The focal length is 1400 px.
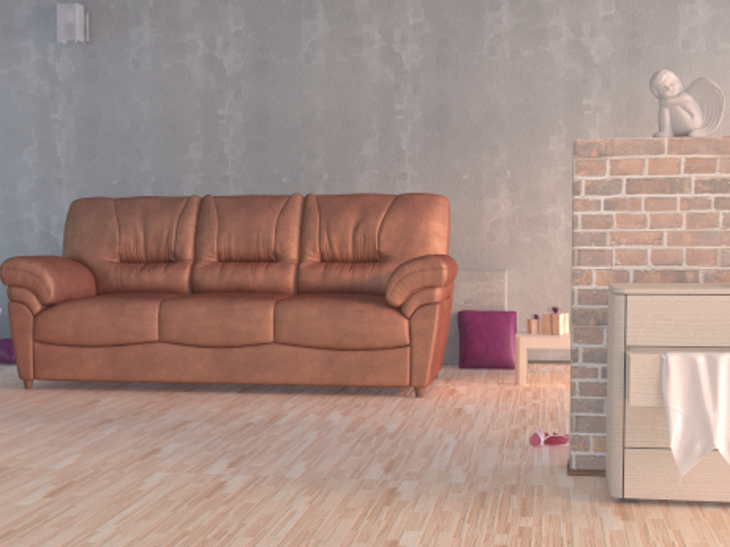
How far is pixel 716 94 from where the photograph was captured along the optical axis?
4.46 metres

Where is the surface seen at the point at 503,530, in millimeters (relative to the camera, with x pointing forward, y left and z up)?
(3685, -358, -670)

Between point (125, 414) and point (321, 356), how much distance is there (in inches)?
42.6

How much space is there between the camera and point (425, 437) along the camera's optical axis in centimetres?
530

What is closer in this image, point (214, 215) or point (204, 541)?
point (204, 541)

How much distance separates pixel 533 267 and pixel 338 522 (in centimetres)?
456

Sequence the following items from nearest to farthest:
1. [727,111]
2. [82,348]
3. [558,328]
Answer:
[82,348]
[558,328]
[727,111]

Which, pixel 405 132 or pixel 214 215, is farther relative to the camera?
pixel 405 132

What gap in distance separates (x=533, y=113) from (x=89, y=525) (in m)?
5.01

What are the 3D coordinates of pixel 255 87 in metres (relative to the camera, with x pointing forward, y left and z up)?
(8.31, 0.65, 1.10)

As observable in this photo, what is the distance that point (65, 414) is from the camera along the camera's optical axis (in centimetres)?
584

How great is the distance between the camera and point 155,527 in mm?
3656

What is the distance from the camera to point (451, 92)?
816cm

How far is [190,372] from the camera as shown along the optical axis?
6.62 meters

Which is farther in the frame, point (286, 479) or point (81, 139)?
point (81, 139)

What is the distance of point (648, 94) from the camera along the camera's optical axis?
8.03m

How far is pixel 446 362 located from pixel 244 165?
167cm

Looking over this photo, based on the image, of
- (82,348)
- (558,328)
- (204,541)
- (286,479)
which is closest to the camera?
(204,541)

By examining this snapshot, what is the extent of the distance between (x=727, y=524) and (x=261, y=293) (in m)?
3.62

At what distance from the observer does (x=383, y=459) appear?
15.7ft

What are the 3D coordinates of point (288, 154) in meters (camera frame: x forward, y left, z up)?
(8.29, 0.46, 0.70)

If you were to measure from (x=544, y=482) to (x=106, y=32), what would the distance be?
16.5ft

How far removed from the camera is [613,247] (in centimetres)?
448
